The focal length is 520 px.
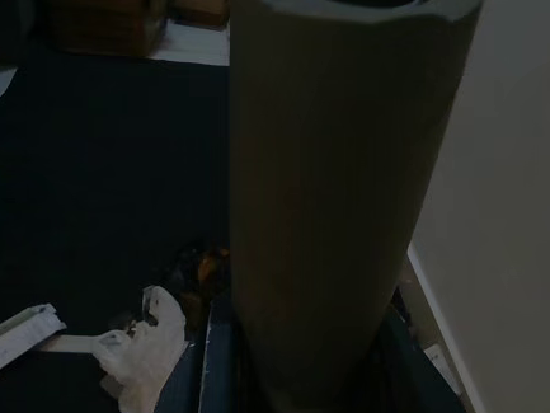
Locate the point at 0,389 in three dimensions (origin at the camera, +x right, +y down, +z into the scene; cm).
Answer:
(-38.9, 25.9, 72.3)

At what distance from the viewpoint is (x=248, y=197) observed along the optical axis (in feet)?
0.201

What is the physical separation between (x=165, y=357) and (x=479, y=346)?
43.9 cm

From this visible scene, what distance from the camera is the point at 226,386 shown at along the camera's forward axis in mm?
70

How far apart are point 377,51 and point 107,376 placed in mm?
782

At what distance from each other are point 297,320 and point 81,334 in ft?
2.703

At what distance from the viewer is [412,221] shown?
66 mm

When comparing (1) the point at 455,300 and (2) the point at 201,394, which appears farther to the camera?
(1) the point at 455,300

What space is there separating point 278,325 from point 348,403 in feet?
0.080

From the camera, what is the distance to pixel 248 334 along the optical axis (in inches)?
3.03

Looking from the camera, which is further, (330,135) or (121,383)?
(121,383)

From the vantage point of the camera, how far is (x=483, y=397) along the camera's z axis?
2.399ft

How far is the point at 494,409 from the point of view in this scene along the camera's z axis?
70.5cm

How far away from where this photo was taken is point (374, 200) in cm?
5.9

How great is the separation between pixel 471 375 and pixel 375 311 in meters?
0.774

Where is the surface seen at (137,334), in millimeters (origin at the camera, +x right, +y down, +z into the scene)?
(-200, 186, 750)

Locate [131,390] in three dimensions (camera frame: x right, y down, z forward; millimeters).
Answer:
(-196, 250, 705)

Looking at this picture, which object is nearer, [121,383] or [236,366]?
[236,366]

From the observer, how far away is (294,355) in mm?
74

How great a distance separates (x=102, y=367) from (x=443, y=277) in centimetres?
54.8

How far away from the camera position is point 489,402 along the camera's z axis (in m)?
0.718
